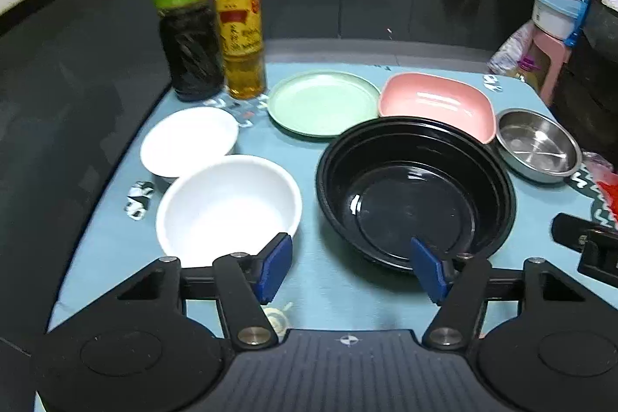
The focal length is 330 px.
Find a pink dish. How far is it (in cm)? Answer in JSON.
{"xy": [436, 103], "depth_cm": 43.0}
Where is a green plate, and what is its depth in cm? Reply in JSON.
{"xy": [323, 101], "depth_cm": 42.4}
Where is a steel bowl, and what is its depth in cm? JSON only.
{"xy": [539, 145], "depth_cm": 38.4}
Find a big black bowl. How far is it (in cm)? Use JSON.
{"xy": [414, 191], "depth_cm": 31.7}
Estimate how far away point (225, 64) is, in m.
0.402
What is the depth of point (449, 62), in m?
1.645
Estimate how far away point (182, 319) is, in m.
0.060
